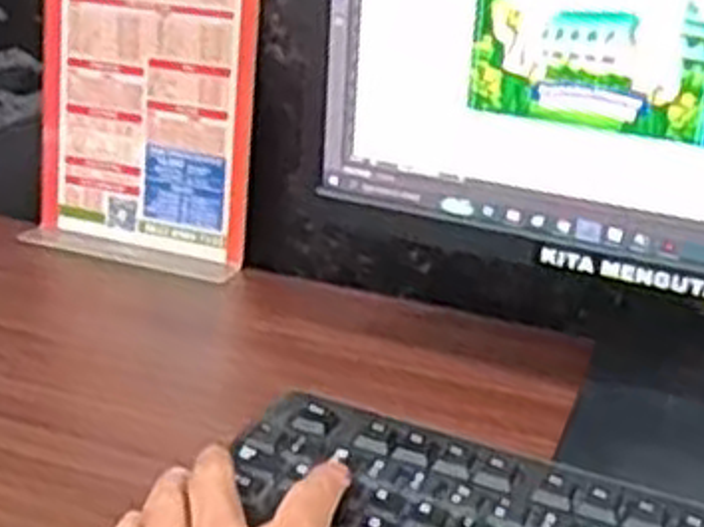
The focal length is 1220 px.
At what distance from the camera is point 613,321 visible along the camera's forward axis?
0.706 m

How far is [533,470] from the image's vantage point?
549mm

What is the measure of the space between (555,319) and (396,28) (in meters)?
0.220

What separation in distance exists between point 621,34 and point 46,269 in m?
0.393

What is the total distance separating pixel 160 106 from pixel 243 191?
0.255 ft

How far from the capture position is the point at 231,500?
467mm

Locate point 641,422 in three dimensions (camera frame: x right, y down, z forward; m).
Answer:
(0.137, 0.076, 0.608)

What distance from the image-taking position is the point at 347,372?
0.697 meters

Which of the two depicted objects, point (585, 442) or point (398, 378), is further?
point (398, 378)

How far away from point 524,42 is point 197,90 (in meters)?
0.251

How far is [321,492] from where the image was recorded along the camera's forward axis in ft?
1.575

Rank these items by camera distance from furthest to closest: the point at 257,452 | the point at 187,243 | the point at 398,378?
the point at 187,243
the point at 398,378
the point at 257,452

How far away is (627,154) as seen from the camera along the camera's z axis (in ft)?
1.894

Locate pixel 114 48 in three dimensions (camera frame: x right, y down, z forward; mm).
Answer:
(-152, -138, 767)

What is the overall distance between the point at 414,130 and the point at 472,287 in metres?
0.178

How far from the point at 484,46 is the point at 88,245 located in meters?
0.331

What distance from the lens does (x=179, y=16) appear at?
0.748 meters

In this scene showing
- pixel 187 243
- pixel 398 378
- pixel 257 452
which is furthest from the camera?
pixel 187 243

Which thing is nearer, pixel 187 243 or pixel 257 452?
pixel 257 452

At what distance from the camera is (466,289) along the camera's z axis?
772 mm

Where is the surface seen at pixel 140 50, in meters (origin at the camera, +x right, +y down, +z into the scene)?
(-0.134, -0.135, 0.762)

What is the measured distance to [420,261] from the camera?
0.770 metres
